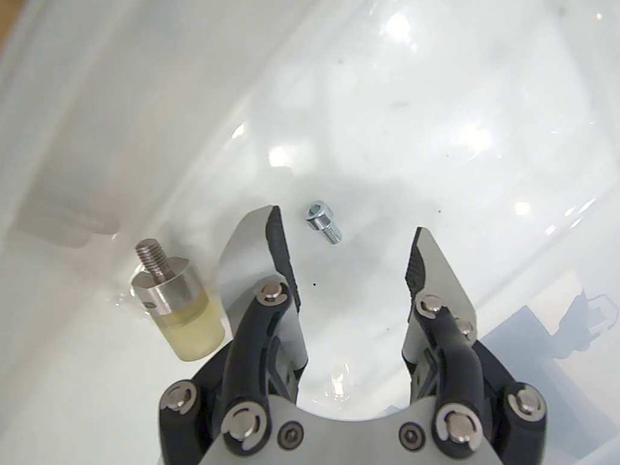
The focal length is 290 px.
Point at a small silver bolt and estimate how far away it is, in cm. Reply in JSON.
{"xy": [324, 223], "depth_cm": 13.6}
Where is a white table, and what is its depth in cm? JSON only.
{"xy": [456, 93], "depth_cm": 12.5}
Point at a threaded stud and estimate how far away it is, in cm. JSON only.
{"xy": [175, 303], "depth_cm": 12.4}
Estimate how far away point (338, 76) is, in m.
0.114
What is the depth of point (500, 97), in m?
0.129
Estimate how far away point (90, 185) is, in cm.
11.4
